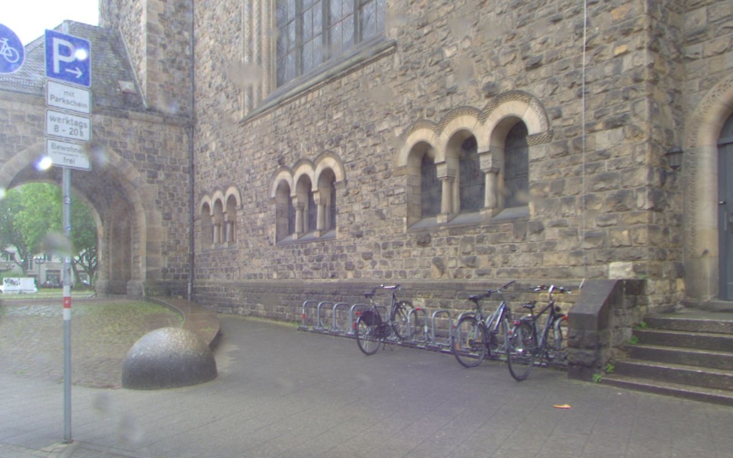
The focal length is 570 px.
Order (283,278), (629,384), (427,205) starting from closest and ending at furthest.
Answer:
(629,384), (427,205), (283,278)

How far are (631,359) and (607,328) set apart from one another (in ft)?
1.85

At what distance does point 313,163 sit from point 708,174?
28.0ft

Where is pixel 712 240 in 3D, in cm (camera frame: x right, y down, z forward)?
(483, 17, 834)

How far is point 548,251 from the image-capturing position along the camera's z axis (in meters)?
9.01

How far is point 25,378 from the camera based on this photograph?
7.91 metres

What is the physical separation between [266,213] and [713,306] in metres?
11.2

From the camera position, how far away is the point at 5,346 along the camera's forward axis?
10.6 meters

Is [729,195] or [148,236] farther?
[148,236]

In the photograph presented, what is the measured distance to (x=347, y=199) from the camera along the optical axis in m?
13.2

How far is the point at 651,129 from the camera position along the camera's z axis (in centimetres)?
800

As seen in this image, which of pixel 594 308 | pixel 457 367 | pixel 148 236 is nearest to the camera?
pixel 594 308

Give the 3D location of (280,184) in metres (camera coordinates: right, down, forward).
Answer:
(-2.41, -1.17, 15.70)

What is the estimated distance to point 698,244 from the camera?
8381 millimetres

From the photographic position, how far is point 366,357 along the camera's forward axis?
30.2ft

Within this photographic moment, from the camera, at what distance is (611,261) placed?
8.22 meters

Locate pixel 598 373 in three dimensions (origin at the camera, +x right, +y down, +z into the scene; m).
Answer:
(2.76, 1.66, 6.92)

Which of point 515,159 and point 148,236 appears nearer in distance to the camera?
point 515,159

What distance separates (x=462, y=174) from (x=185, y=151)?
41.7 ft

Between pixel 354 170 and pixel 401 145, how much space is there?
5.50ft

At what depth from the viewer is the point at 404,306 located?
34.9 ft

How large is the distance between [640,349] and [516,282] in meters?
2.28

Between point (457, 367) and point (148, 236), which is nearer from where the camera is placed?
point (457, 367)
